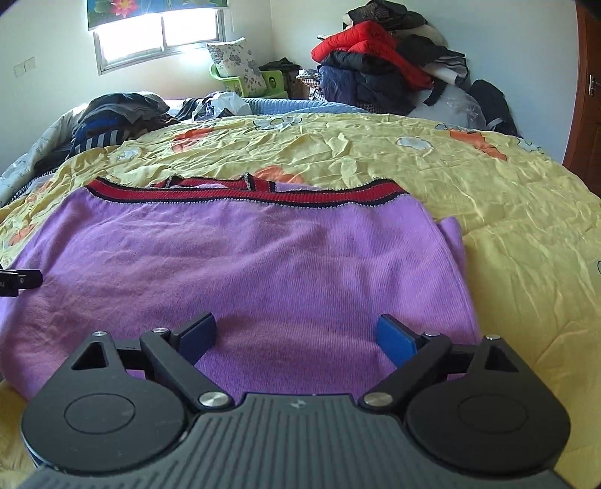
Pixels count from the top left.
Q1. How far into the scene is pixel column 121, row 113, counting from the camera?
1: 84 cm 2: 121 cm 3: 174 cm 4: 58 cm
A1. 4: 58 cm

Q2. Tell me the distance between the camera and pixel column 163, row 296.
1: 10 cm 2: 52 cm 3: 18 cm 4: 30 cm
A2. 3: 18 cm

Q3. If I'm looking through this camera, how far away is pixel column 279, row 65?
1: 793 cm 2: 112 cm 3: 414 cm 4: 216 cm
A3. 4: 216 cm

Q4. Range to pixel column 526, row 315?
1: 24 cm 2: 15 cm
A4. 2: 15 cm

